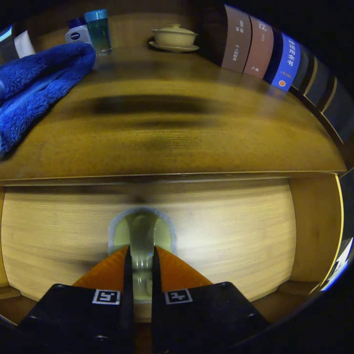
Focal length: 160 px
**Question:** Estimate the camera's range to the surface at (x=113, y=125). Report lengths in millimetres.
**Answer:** 90mm.

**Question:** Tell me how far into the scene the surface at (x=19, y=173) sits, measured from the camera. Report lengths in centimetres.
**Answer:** 6.7cm.

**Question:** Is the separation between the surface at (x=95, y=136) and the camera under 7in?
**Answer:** Yes.

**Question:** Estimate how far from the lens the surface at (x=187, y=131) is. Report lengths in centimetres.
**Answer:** 9.5cm.

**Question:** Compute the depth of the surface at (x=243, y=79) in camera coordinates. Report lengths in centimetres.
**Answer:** 14.7cm.

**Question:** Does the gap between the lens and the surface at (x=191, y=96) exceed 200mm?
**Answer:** No.

